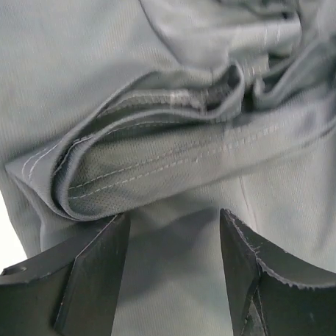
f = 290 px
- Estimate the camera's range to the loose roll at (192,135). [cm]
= 13.7
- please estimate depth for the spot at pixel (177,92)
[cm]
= 13.9
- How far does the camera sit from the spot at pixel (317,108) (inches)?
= 5.9
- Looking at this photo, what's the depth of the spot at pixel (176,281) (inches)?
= 6.6
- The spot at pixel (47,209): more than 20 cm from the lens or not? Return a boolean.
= false
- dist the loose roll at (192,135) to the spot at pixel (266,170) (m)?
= 0.070
